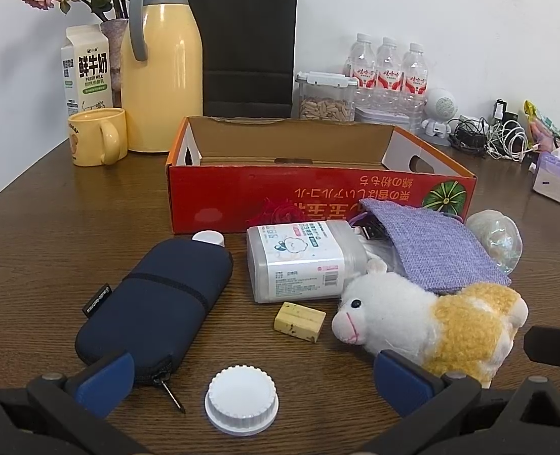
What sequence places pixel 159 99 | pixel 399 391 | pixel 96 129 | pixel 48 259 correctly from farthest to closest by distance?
pixel 159 99 → pixel 96 129 → pixel 48 259 → pixel 399 391

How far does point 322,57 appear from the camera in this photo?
775 millimetres

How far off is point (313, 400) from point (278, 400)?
0.021 meters

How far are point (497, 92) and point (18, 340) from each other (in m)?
1.073

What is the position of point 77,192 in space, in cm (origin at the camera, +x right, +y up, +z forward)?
(-26.3, 5.1, 44.4)

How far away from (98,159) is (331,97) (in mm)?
433

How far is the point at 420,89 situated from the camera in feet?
2.520

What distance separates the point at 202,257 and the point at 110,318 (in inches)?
3.49

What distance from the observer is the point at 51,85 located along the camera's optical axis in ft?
2.364

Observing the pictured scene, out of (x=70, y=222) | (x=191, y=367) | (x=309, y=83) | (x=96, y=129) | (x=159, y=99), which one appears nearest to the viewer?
(x=191, y=367)

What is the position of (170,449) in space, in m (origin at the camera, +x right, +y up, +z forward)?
(-0.056, -0.114, 0.165)

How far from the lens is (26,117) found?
2.436ft

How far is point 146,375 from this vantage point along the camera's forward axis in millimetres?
188

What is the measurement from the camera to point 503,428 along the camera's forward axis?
6.1cm

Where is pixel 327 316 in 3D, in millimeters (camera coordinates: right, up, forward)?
(35, -64, 267)

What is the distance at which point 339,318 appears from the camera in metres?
0.229

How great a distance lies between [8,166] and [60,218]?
2.069 feet

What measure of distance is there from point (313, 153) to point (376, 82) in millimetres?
321

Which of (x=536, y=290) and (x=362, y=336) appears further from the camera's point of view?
(x=536, y=290)

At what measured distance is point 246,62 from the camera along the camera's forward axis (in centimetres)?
66.5

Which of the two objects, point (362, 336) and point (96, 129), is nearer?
point (362, 336)

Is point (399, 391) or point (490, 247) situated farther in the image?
point (490, 247)

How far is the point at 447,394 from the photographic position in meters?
0.081
